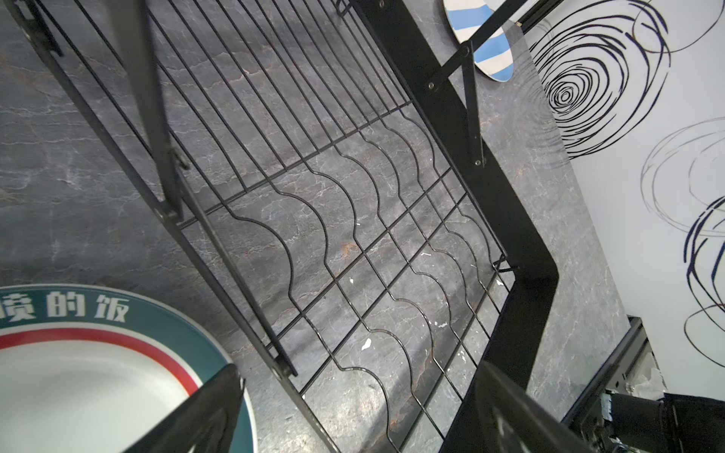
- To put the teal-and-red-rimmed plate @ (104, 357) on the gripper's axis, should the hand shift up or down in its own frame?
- down
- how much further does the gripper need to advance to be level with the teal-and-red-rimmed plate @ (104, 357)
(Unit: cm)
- 3.2 cm
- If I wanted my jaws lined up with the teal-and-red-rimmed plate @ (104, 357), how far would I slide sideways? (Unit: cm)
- left 14.1 cm
